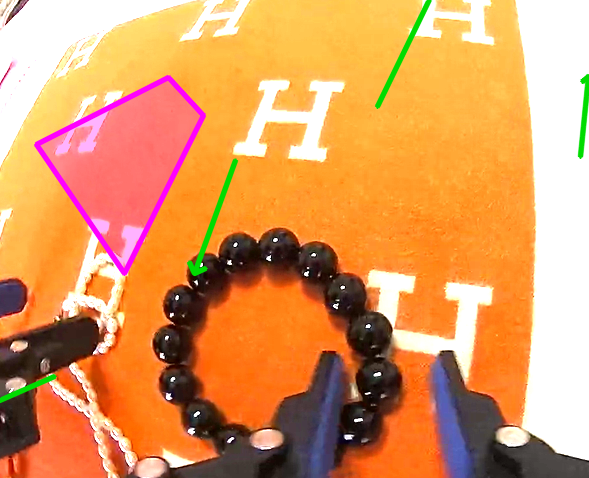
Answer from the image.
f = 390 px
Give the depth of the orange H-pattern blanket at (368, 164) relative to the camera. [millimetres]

142mm

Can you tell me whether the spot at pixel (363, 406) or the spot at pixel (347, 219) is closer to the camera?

The spot at pixel (363, 406)

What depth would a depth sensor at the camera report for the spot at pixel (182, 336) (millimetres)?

136mm

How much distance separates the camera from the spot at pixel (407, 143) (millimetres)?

141mm

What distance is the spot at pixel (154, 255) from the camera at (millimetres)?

155mm

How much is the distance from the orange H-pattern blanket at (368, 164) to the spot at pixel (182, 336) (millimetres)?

94mm

